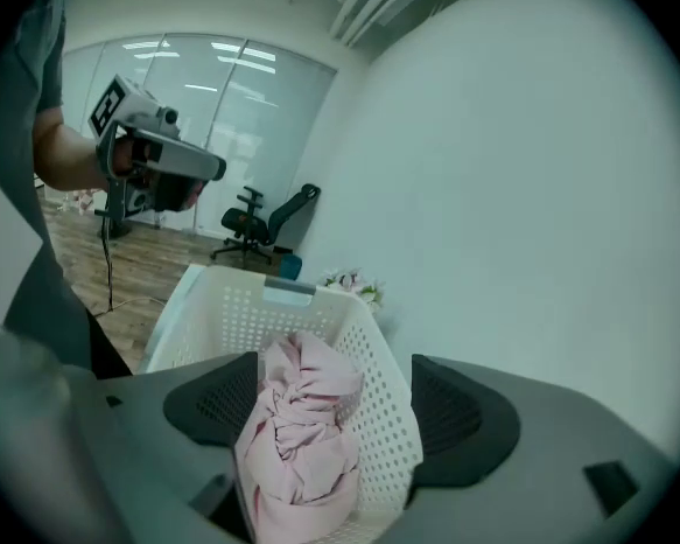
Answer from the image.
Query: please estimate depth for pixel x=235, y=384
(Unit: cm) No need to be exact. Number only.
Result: 6
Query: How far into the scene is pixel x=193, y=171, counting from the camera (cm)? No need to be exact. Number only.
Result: 13
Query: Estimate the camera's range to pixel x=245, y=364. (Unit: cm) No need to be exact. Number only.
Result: 7
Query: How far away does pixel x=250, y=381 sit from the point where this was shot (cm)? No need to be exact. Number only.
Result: 7
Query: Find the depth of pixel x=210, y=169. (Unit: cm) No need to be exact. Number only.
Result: 14
